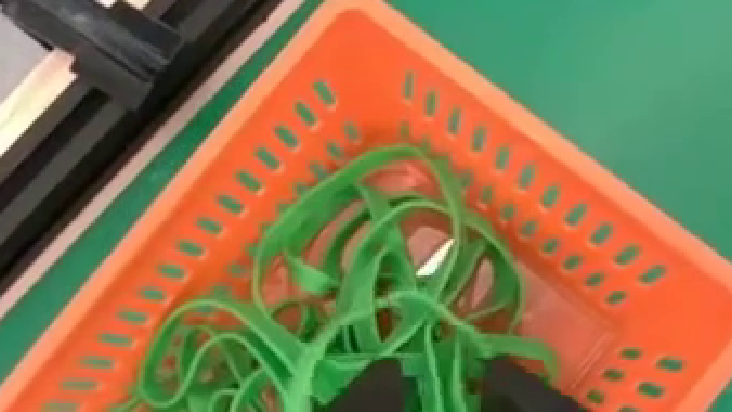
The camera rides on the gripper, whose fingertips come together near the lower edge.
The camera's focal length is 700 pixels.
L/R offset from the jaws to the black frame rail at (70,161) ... Left 9.9 centimetres
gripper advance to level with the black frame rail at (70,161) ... 10.4 centimetres
